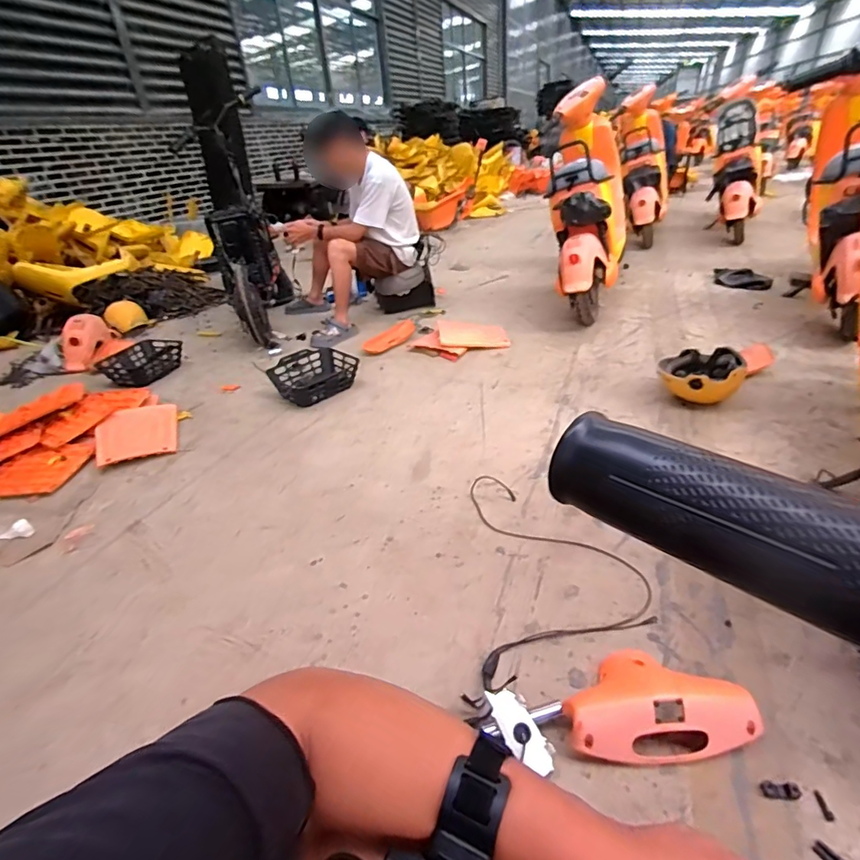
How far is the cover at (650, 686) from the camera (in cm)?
79.9
